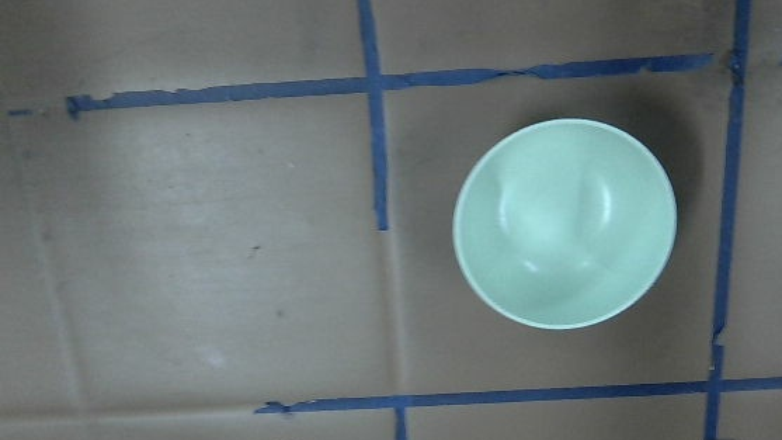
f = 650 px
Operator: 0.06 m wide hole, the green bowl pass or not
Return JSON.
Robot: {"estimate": false}
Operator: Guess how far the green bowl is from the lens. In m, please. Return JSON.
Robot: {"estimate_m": 0.451}
